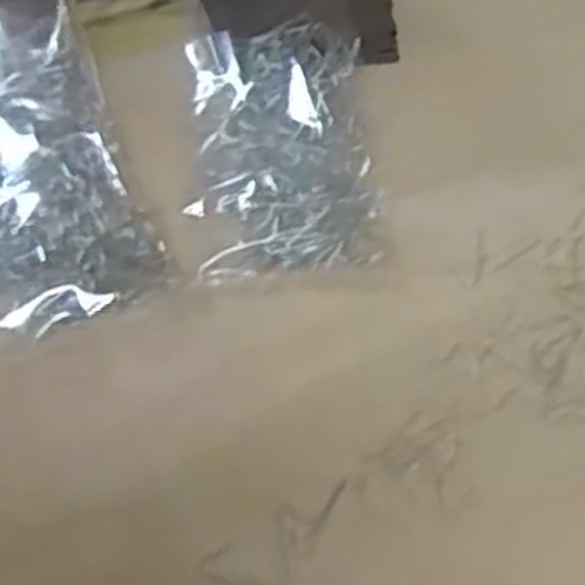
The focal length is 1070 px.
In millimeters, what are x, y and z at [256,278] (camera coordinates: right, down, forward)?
(-16, -7, 481)

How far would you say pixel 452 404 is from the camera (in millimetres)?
452

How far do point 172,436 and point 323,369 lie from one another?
0.221 feet

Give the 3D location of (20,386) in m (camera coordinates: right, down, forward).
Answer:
(-0.110, 0.037, 0.449)

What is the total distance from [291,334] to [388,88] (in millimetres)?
167

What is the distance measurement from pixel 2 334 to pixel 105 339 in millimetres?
42

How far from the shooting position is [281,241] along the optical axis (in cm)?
48.9

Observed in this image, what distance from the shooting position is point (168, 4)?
599mm

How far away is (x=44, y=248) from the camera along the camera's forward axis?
0.470 m

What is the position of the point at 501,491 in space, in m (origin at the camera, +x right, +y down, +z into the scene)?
(0.082, 0.077, 0.431)

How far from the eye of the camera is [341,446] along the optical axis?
43.6 cm

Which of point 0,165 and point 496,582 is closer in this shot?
point 496,582

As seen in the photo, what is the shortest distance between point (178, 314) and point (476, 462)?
139 mm

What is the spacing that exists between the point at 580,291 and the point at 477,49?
0.170 meters

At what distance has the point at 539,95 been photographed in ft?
1.861

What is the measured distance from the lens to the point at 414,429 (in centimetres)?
44.3

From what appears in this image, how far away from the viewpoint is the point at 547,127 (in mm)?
552

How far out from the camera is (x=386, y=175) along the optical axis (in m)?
0.515

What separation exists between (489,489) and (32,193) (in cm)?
23.0
